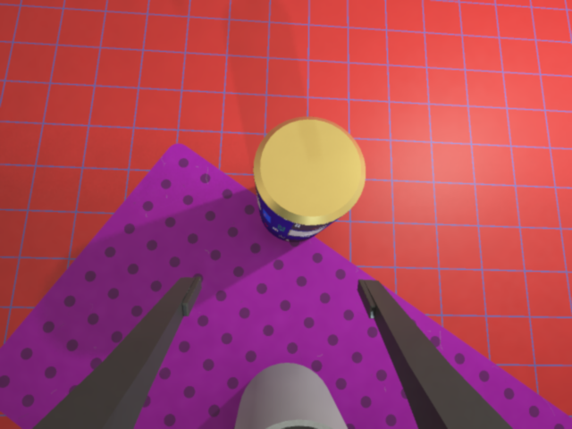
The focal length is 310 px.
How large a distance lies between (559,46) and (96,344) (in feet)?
1.847

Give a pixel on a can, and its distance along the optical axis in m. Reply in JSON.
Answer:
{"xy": [307, 177], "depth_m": 0.175}

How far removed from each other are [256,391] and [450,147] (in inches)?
11.39

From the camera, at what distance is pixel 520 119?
327 millimetres

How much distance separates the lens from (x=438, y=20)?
0.343 m

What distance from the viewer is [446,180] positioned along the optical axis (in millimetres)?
310

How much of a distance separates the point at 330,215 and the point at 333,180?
2.0 centimetres

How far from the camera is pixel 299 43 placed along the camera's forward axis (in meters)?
0.328

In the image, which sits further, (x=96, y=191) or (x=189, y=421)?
(x=96, y=191)

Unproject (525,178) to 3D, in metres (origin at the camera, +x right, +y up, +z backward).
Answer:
(0.245, 0.037, -0.316)

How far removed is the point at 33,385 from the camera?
0.844ft

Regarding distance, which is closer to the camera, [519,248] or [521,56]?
[519,248]

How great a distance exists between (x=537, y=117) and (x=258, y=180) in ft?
1.094

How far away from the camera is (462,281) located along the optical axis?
293 millimetres

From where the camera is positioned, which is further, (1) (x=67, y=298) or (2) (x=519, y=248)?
(2) (x=519, y=248)

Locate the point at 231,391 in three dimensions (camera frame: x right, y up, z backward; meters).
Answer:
(-0.047, -0.152, -0.265)

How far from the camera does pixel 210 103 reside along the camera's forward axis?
310mm

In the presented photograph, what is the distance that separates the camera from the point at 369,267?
0.291m
